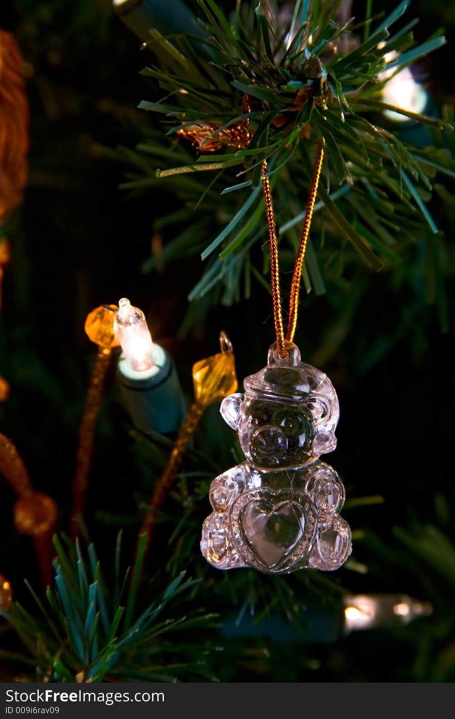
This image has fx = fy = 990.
the crystal teddy bear ornament at 280,476 len: 4 centimeters.
the gold braided loop at 303,246 z-depth: 18 centimeters.
3D dist the lit christmas light bulb at 147,375 to the gold braided loop at 303,246: 4 centimeters.
